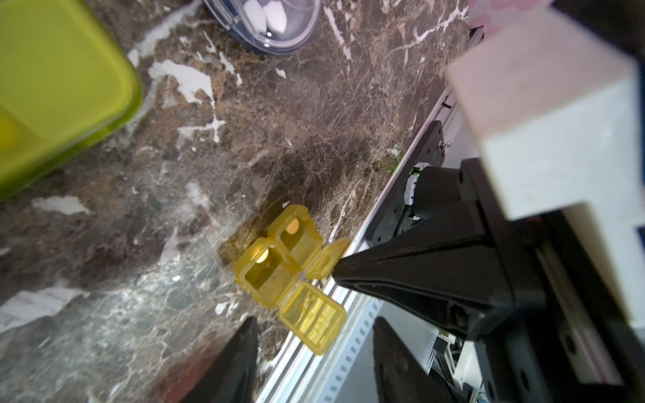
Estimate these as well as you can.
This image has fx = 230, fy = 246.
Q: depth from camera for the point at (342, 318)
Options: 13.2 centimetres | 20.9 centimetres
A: 13.2 centimetres
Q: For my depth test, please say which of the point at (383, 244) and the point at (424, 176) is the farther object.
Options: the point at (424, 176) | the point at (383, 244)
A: the point at (424, 176)
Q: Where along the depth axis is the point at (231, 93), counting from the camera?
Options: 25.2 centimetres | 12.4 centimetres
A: 12.4 centimetres
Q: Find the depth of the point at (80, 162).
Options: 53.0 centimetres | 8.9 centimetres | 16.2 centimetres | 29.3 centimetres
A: 8.9 centimetres
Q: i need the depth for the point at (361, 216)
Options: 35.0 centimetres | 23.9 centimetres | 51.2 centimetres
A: 23.9 centimetres
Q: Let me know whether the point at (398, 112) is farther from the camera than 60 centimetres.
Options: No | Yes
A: No
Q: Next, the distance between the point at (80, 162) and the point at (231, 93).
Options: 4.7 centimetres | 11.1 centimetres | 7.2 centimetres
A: 7.2 centimetres
